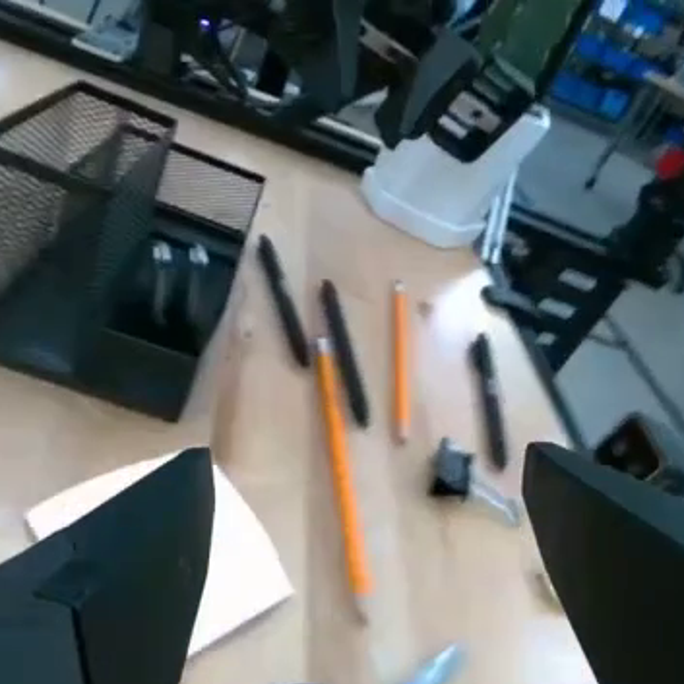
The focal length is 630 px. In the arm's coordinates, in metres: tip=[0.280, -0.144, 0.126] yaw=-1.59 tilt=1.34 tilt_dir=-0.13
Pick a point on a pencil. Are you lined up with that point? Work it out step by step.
Pencil: at (338, 458)
Spot straight below the gripper: below the picture
Offset right in the picture ≈ 0.060 m
Offset up in the picture ≈ 0.145 m
Picture right, in the arm's axes = (cos(yaw), sin(yaw)) = (cos(-1.59), sin(-1.59)) = (-0.019, -1.000)
Picture up, in the arm's axes = (-sin(yaw), cos(yaw)) = (1.000, -0.019)
Move = offset right × picture right + offset up × picture up = 0.060 × (-0.019, -1.000) + 0.145 × (1.000, -0.019) = (0.144, -0.063) m
Target = tip + move = (0.280, -0.144) + (0.144, -0.063) = (0.424, -0.207) m
Length of the move = √(0.144² + (-0.063)²) = 0.157 m
Lined up (within 0.02 m)? 0.157 ≥ 0.02, so no
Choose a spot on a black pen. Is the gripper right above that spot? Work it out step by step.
Black pen: at (270, 260)
Spot straight below the gripper: below the picture
Offset right in the picture ≈ 0.014 m
Offset up in the picture ≈ 0.317 m
Picture right, in the arm's axes = (cos(yaw), sin(yaw)) = (cos(-1.59), sin(-1.59)) = (-0.019, -1.000)
Picture up, in the arm's axes = (-sin(yaw), cos(yaw)) = (1.000, -0.019)
Move = offset right × picture right + offset up × picture up = 0.014 × (-0.019, -1.000) + 0.317 × (1.000, -0.019) = (0.317, -0.020) m
Target = tip + move = (0.280, -0.144) + (0.317, -0.020) = (0.597, -0.164) m
Length of the move = √(0.317² + (-0.020)²) = 0.318 m
Lined up (within 0.02 m)? 0.318 ≥ 0.02, so no
